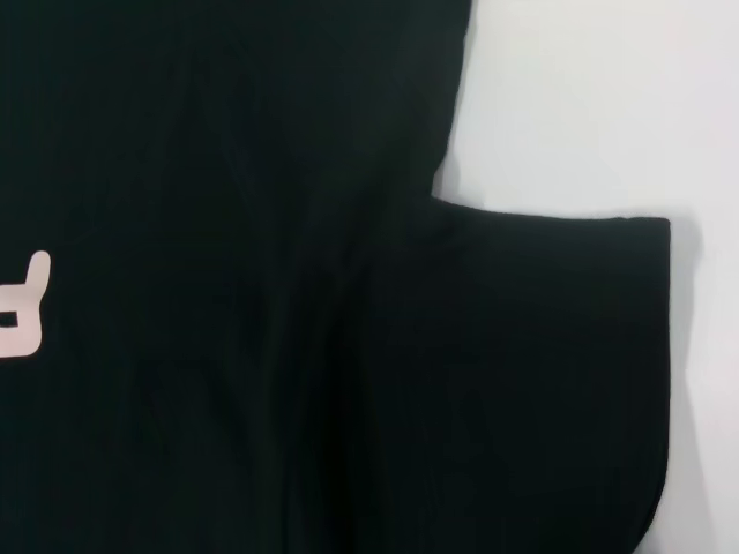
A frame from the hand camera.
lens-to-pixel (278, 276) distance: 259 millimetres
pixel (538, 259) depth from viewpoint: 225 millimetres
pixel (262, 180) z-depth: 274 millimetres
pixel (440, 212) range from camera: 241 millimetres
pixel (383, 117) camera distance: 259 millimetres
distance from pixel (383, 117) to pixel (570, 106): 67 millimetres
